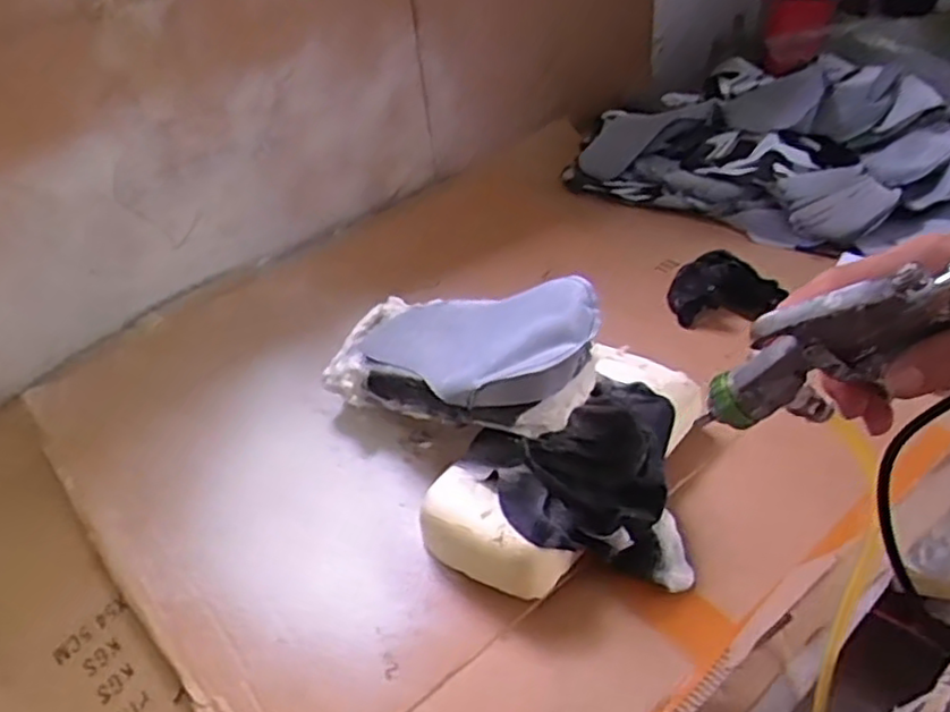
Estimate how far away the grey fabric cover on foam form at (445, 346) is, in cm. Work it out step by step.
Edges: (323, 382), (592, 351)
Real size ≈ 27.7 cm
Size in pixels = √((592 − 323)² + (382 − 351)²) = 271 px
Focal length ≈ 780 px
Depth = focal length × real size / size in pixels = 780 × 27.7 / 271 = 79.7 cm
